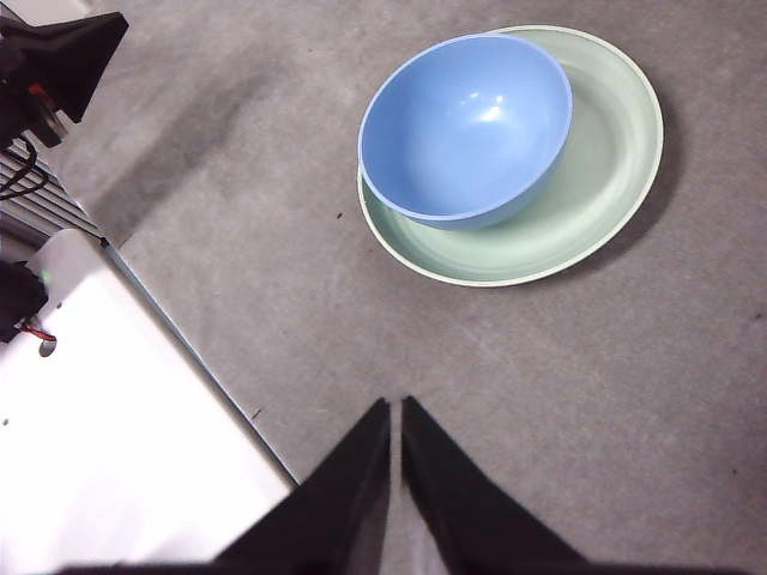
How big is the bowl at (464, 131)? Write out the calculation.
True span ~ 13.6 cm
Edges: (418, 222), (511, 36)
Span in pixels = sqrt((511 - 418)**2 + (222 - 36)**2) = 208 px
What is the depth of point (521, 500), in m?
0.301
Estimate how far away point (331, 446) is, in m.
0.350
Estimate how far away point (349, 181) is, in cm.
42.6
